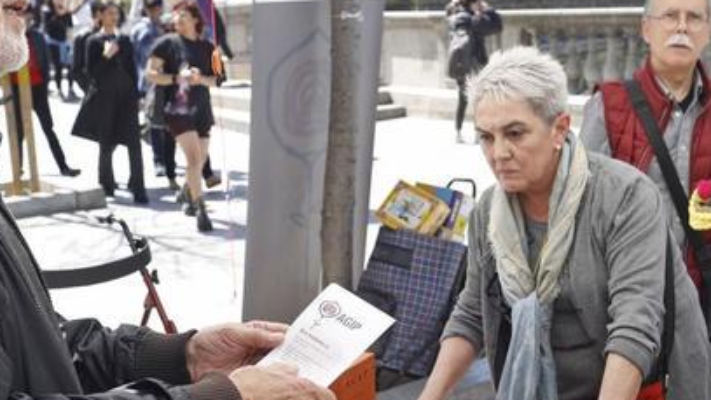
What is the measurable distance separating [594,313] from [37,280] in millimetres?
1465

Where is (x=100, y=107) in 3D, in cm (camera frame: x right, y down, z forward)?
(-244, -89, 1054)

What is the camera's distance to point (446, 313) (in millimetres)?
4611

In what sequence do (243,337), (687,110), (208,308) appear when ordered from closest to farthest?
1. (243,337)
2. (687,110)
3. (208,308)

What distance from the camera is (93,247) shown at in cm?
881

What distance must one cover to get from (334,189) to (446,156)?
6765 millimetres

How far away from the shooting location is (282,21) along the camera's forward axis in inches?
190

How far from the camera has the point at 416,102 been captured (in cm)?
1539

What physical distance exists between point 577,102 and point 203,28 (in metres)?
4.95

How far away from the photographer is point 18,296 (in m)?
1.42

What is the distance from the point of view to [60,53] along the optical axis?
64.1 feet

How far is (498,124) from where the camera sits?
2516 mm

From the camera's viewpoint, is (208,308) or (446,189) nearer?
(446,189)

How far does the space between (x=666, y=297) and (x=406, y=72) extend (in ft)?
45.7

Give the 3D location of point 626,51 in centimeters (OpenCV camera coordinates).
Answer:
(333, -182, 1285)

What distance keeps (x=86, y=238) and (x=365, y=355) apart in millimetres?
7107

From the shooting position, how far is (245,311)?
513 cm

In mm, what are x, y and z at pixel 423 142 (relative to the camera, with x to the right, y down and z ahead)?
(846, -706, 13033)

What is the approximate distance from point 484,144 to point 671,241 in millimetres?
550

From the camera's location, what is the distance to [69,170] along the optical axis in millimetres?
11979

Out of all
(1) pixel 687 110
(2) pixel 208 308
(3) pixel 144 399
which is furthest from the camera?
(2) pixel 208 308

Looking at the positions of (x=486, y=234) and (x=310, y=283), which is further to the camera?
(x=310, y=283)

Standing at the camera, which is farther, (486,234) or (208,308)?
(208,308)
